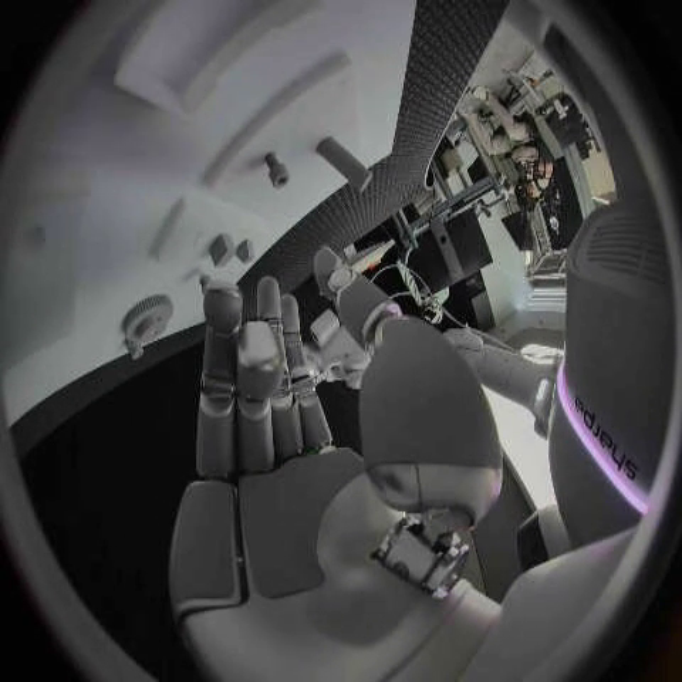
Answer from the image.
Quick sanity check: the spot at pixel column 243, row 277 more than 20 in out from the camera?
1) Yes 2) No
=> 2
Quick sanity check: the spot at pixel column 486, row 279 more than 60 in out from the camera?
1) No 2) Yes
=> 2
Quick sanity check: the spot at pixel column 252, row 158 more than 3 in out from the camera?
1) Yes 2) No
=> 1
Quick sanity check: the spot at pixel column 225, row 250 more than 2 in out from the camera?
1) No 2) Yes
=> 2
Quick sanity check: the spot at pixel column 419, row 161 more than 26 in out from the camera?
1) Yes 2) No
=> 2
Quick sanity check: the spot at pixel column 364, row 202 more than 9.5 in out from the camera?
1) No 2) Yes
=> 2
